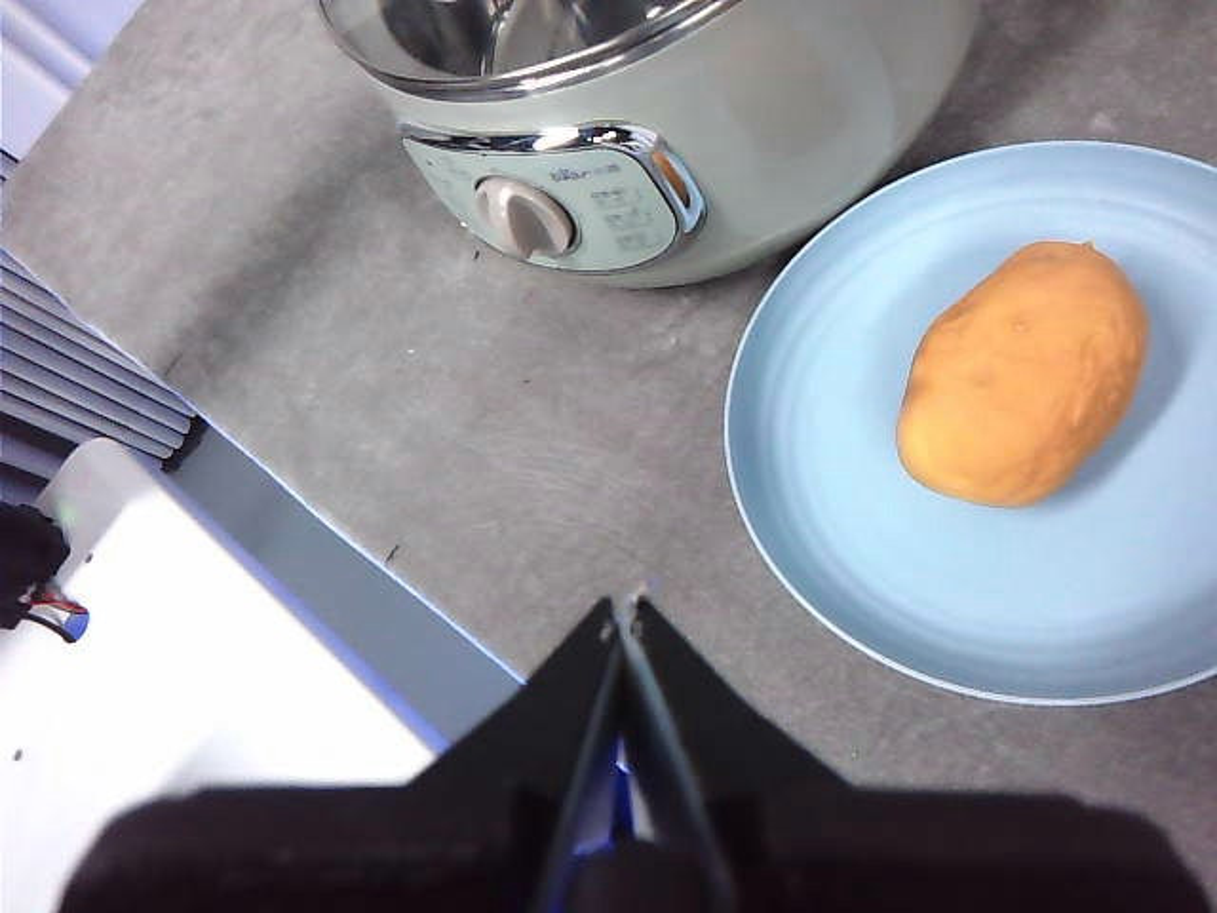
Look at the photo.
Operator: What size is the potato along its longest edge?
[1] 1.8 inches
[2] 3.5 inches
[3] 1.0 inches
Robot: 2
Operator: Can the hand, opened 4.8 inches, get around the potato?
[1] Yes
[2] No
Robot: 1
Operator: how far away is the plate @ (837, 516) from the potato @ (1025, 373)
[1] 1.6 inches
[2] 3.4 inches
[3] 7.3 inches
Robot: 2
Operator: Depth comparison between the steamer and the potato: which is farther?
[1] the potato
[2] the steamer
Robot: 2
